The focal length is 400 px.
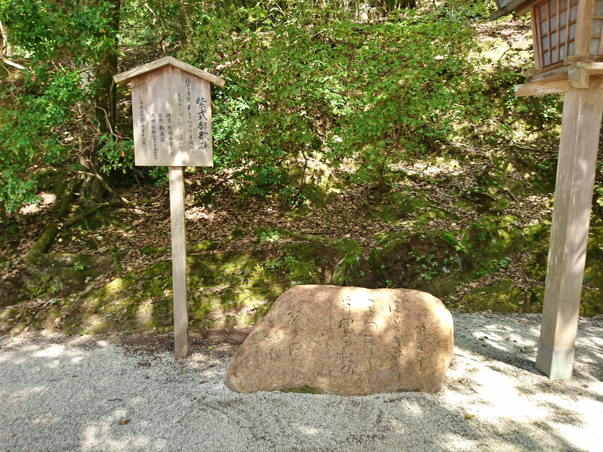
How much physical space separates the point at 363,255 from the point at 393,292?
2468 mm

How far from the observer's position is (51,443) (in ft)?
11.1

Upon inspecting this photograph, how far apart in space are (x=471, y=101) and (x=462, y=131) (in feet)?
2.36

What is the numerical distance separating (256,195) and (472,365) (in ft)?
17.9

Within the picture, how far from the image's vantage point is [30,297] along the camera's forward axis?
6.38 meters

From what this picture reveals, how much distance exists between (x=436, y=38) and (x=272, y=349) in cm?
622

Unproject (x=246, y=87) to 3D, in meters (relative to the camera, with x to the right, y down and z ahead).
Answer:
(-0.89, -2.25, 6.57)

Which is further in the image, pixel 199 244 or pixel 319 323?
pixel 199 244

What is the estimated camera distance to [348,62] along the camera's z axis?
19.7 ft

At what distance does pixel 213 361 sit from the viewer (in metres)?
4.78

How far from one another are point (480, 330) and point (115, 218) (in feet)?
21.7

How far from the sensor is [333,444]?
3.34m

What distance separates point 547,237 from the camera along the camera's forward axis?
23.2 feet

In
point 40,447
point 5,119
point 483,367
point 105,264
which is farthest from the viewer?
point 105,264

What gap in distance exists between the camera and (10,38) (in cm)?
568

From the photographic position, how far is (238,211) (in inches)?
325

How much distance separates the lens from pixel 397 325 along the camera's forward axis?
4.12 meters

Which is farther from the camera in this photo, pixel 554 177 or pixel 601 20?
pixel 554 177

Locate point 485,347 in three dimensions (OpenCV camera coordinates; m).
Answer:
(2.24, 1.49, 4.94)

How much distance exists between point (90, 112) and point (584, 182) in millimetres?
7464

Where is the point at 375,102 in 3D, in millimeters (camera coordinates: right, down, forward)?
(1240, -2053, 6746)

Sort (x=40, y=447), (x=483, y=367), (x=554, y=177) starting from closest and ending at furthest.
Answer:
(x=40, y=447)
(x=483, y=367)
(x=554, y=177)

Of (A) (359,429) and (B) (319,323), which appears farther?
(B) (319,323)
